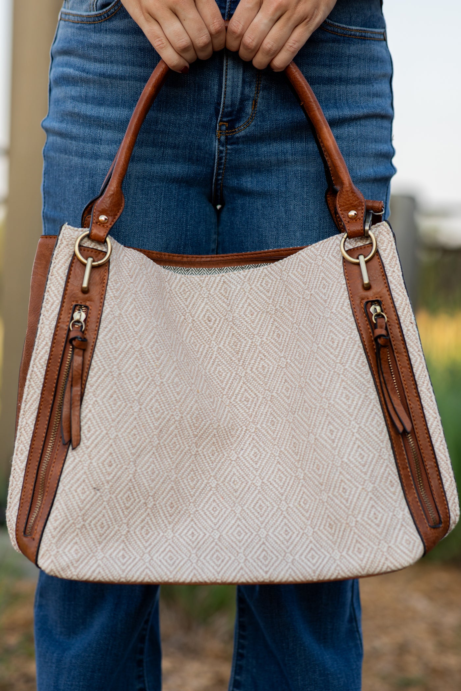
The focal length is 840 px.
[request] What's the z-distance of the point at (x=126, y=467) from the camera?
(A) 37.0 centimeters
(B) 10.7 centimeters
(C) 19.9 centimeters
(D) 68.7 centimeters
[reply] D
[request] i need the depth for the metal zipper pull at (x=73, y=378)
(A) 100.0 centimeters
(B) 69.7 centimeters
[reply] B
[request] Estimate how far from the lens the leather strap at (x=325, y=137) is.
(A) 23.6 centimeters
(B) 73.9 centimeters
(C) 13.3 centimeters
(D) 41.7 centimeters
[reply] B
